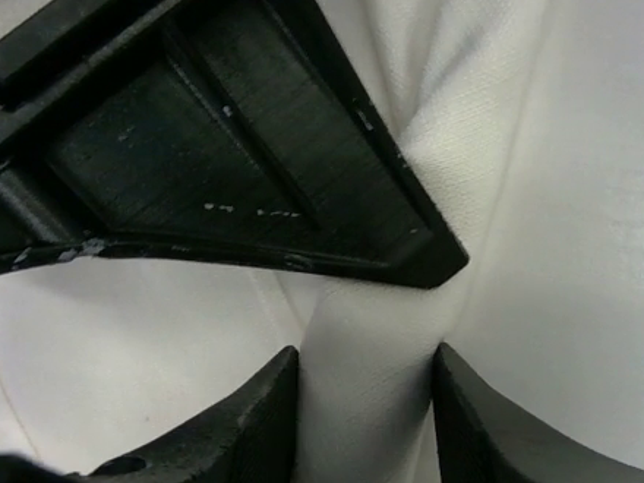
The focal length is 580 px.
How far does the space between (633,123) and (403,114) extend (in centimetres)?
5.7

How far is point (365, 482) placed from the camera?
0.14 m

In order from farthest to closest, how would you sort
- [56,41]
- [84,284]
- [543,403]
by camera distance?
1. [84,284]
2. [543,403]
3. [56,41]

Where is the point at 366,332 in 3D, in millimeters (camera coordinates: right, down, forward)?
(11, 22, 137)

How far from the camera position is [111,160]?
108mm

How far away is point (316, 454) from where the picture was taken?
0.14 meters

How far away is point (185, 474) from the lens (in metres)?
0.07

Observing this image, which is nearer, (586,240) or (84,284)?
(586,240)

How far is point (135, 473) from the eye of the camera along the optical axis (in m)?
0.07

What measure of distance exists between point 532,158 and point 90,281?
159 mm

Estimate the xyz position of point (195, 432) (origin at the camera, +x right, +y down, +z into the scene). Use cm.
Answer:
(-2.0, 3.0, 9.1)

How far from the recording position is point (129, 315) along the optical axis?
204mm

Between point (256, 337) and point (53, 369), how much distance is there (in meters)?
0.09

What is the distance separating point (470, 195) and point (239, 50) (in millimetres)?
65

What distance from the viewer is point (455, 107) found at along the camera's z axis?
0.14 metres

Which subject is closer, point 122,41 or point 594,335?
point 122,41

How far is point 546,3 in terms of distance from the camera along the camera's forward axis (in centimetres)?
14.2

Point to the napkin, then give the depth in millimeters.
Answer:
[477,109], 137 millimeters
